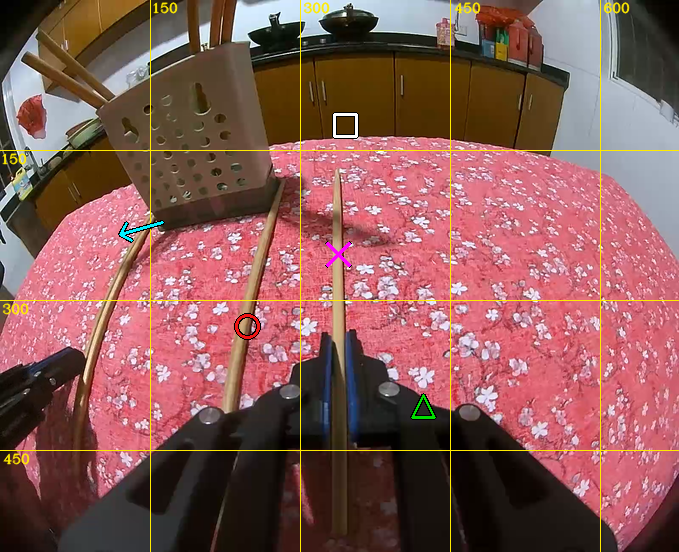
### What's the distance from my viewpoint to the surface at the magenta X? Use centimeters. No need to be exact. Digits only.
17

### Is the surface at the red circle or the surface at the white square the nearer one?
surface at the red circle

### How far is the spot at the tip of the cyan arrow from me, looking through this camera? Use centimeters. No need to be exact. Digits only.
23

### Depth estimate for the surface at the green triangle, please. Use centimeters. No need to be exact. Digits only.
7

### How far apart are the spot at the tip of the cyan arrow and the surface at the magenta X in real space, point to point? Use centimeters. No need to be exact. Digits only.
27

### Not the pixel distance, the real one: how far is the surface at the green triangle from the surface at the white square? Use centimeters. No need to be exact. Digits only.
138

